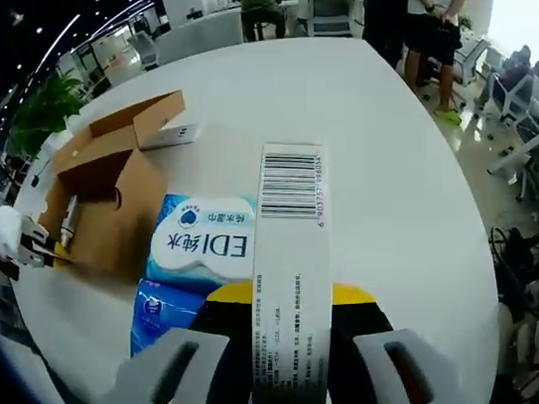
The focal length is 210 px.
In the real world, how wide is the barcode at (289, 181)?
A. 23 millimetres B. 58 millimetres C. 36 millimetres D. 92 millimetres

A.

